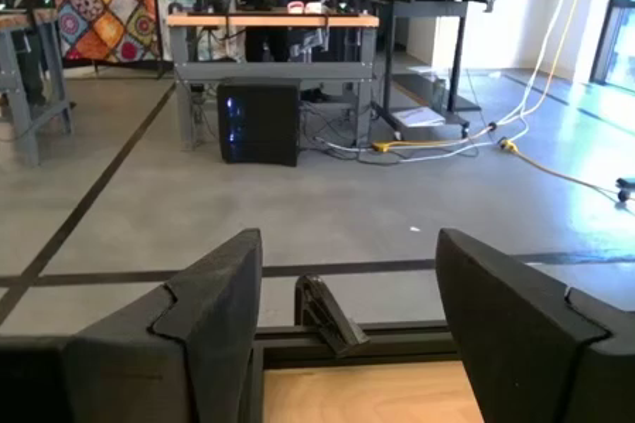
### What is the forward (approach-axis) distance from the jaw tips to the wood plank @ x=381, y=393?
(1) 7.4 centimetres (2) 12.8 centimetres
2

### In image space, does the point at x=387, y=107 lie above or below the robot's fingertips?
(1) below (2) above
2

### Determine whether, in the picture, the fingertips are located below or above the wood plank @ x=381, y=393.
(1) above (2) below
1

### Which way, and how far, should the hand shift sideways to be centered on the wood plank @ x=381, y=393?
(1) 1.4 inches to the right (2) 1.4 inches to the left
1

